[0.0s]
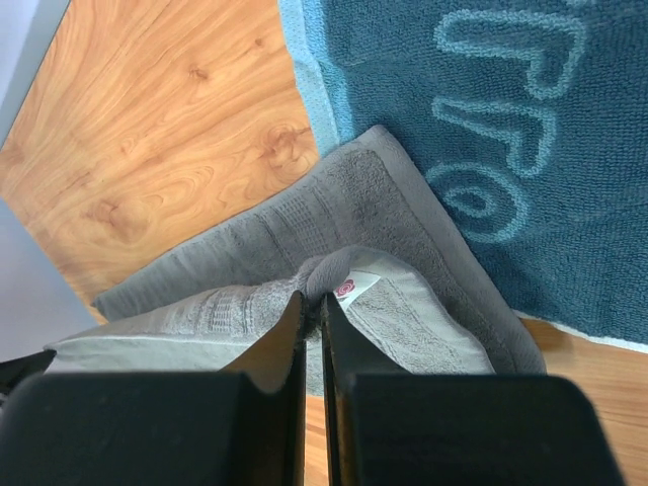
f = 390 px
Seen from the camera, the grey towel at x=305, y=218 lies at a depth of 23.5 cm.
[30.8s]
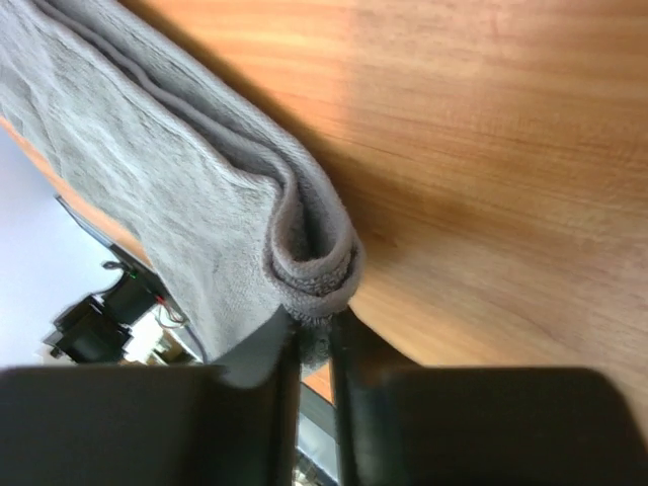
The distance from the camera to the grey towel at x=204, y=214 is 17.2 cm.
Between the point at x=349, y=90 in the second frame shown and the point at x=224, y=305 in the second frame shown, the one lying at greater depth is the point at x=224, y=305 in the second frame shown.
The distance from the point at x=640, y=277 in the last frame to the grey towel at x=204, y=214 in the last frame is 15.0 cm.
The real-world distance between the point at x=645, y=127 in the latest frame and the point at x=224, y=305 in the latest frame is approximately 18.2 cm.
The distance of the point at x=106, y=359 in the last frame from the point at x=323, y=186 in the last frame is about 52.1 cm.
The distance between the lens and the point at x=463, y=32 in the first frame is 13.6 cm.
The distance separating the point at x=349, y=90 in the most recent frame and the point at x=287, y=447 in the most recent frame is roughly 8.0 cm.
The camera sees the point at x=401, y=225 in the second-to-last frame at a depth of 19.4 cm.
